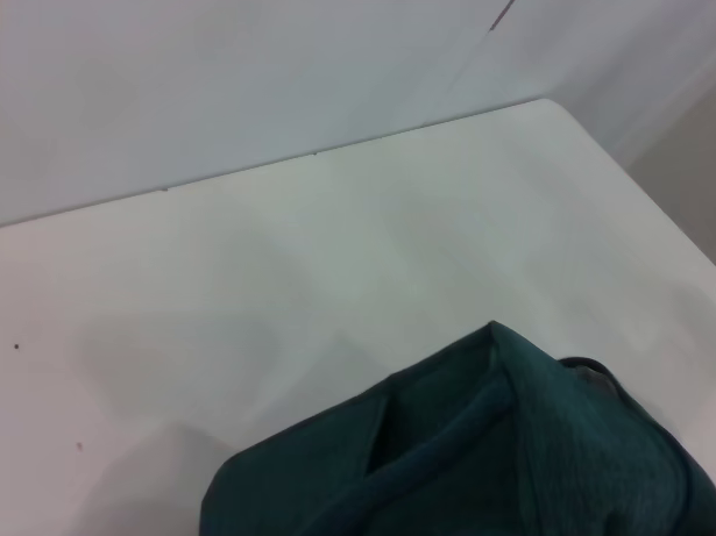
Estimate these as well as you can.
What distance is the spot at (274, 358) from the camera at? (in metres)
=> 0.407 metres.
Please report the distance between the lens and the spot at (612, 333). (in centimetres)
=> 57.9 centimetres.
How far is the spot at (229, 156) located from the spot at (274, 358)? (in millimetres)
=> 138 millimetres.
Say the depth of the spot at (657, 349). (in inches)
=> 23.4 inches.
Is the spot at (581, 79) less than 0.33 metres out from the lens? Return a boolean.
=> False
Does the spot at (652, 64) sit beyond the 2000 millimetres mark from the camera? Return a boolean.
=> False
